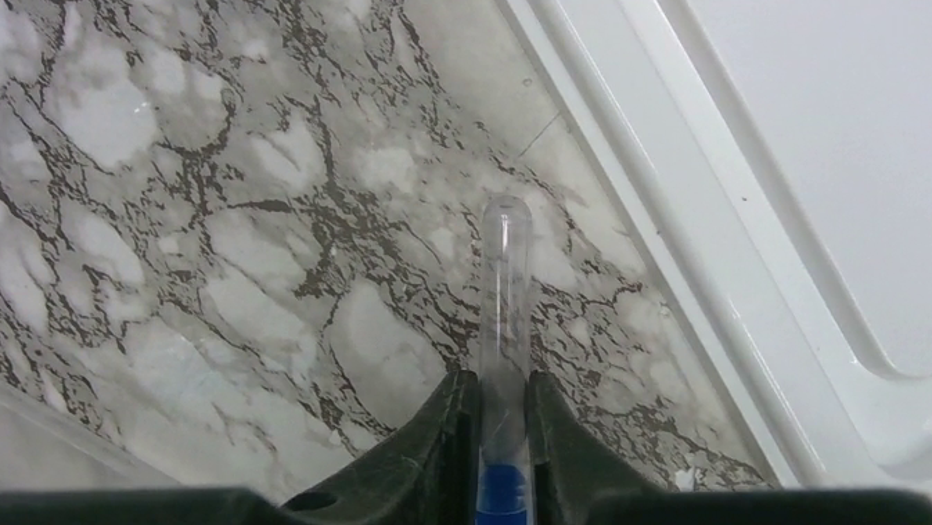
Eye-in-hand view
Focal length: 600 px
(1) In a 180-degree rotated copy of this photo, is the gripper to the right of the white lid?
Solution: Yes.
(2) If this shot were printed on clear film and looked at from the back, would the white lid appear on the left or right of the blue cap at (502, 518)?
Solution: Left.
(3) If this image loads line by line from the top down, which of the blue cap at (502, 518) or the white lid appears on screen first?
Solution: The white lid.
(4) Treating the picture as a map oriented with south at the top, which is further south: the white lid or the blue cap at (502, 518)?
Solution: The white lid.
